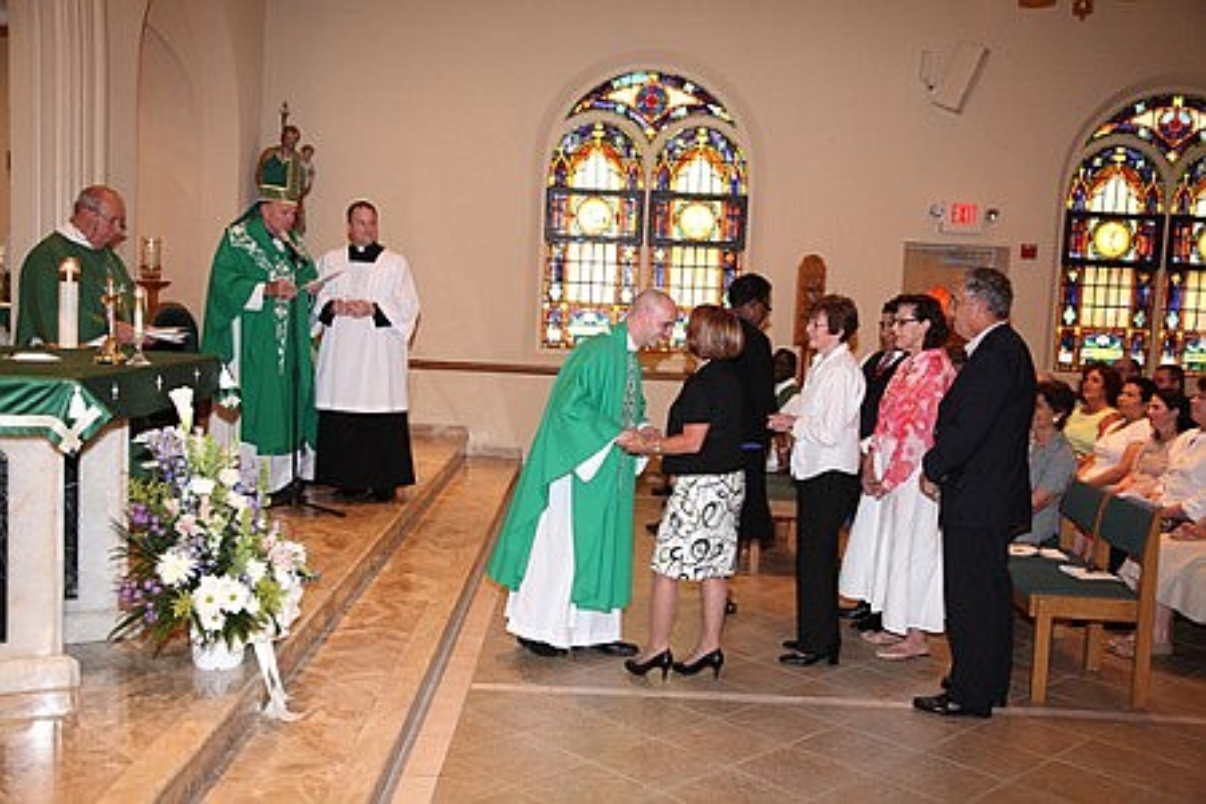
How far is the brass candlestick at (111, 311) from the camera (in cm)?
461.7
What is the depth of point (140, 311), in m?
4.773
